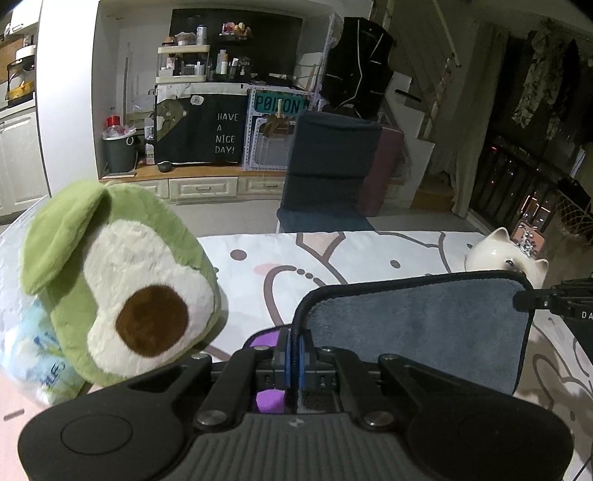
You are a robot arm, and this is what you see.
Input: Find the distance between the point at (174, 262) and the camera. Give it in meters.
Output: approximately 0.224 meters
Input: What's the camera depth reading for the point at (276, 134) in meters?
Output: approximately 1.752 meters
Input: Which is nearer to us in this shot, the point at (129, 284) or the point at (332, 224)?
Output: the point at (129, 284)
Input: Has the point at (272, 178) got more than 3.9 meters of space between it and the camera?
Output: nope
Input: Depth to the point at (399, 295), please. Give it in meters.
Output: approximately 0.184 meters
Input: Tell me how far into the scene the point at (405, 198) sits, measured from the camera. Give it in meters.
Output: approximately 2.403 meters
